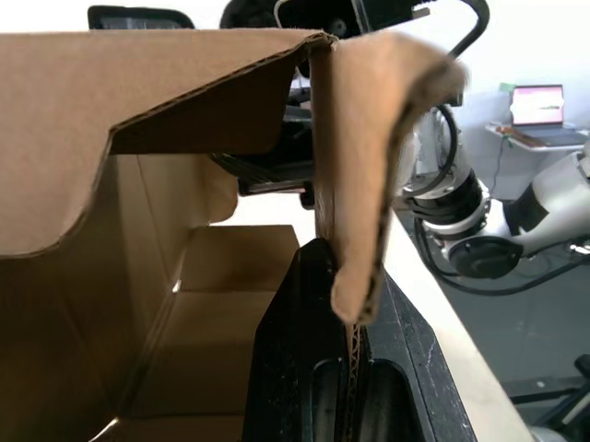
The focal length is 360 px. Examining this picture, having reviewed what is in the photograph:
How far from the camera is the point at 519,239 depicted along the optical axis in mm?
331

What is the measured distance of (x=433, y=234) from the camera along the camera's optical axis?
13.26 inches

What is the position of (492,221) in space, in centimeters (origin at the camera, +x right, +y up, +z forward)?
(17.9, -0.1, 33.0)

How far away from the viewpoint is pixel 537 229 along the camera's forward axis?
12.75 inches

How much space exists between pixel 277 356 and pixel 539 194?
34.8 cm

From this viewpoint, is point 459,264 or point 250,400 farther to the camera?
point 459,264

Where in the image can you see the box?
(184, 313)

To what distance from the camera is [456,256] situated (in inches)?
13.52

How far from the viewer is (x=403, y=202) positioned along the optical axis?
31.5cm

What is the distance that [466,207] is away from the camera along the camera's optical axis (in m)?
0.312

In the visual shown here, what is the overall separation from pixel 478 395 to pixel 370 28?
327mm

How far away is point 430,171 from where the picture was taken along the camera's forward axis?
10.88 inches

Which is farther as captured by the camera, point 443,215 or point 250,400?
point 443,215

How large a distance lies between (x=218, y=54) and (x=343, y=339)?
5.0 centimetres

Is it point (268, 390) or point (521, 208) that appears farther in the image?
point (521, 208)

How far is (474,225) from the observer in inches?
12.75

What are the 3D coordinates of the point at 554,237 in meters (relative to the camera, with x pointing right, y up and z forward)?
(0.229, -0.015, 0.321)

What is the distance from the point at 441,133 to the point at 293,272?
0.227 m
